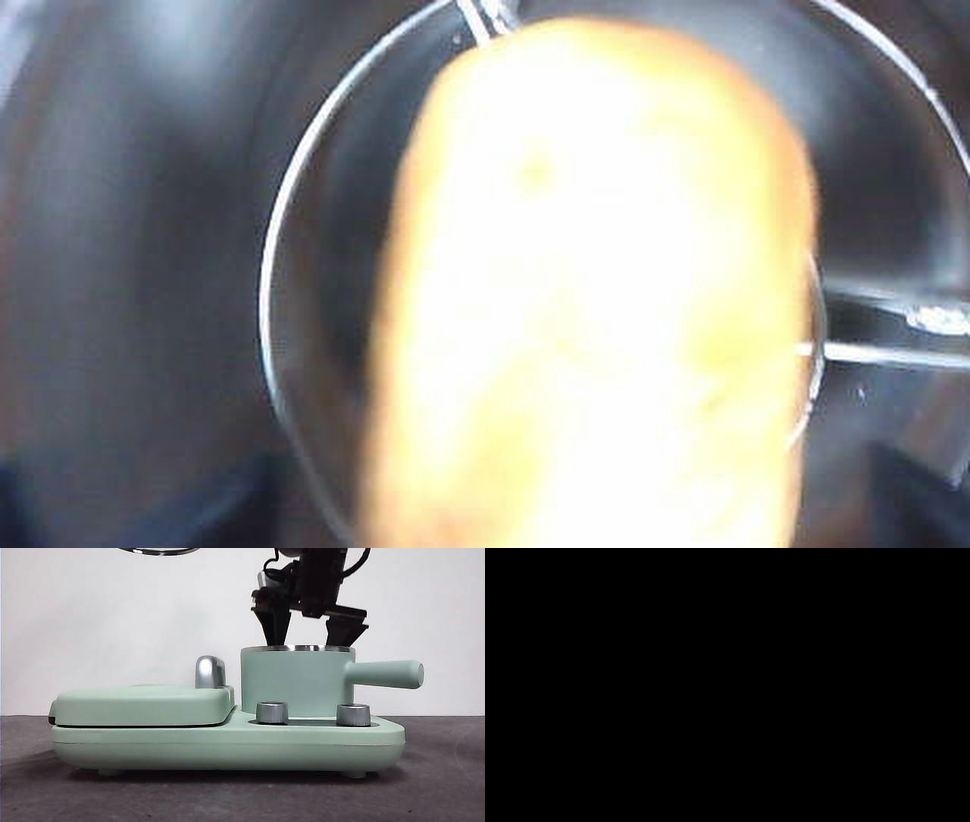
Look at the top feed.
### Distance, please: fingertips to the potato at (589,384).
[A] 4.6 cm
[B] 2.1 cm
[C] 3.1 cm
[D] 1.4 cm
C

